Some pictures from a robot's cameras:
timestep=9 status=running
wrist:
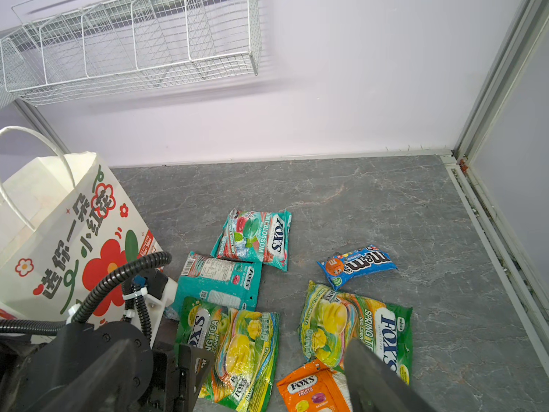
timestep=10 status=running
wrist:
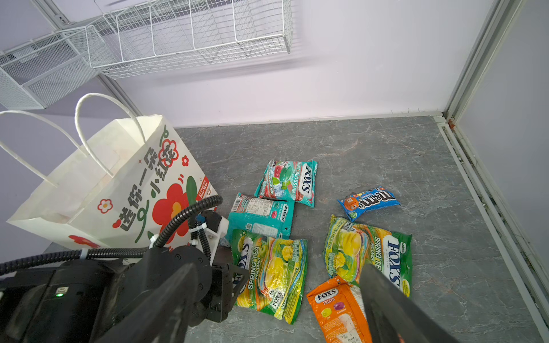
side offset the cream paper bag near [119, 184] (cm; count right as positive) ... -22.2
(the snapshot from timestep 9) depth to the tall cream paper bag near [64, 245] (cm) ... 30.8
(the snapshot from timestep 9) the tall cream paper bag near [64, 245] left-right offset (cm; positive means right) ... -21.4
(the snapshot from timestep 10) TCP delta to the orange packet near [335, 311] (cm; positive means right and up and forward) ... [+9.7, -25.4, +11.6]
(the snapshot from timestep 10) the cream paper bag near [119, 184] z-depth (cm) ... 27.2
